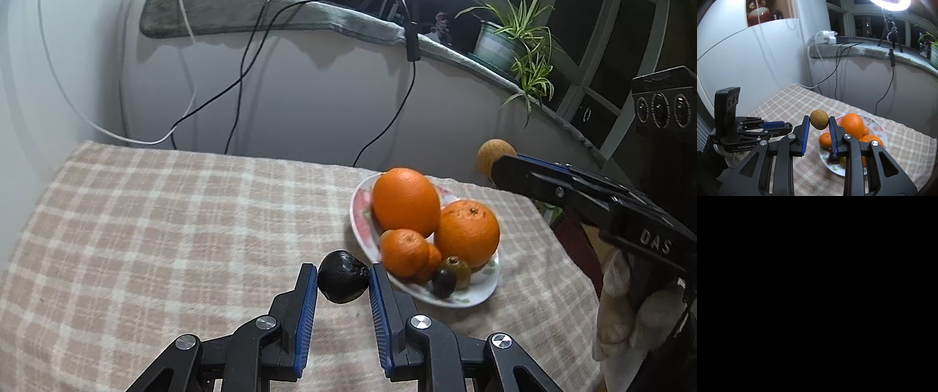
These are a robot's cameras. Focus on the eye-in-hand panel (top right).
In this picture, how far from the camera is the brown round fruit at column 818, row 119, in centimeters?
11.2 cm
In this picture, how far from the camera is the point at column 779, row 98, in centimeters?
45.2 cm
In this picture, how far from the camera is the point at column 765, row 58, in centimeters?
38.1 cm
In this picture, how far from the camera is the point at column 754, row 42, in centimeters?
30.3 cm
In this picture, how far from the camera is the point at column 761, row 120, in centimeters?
18.6 cm
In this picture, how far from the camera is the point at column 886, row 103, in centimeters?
36.8 cm
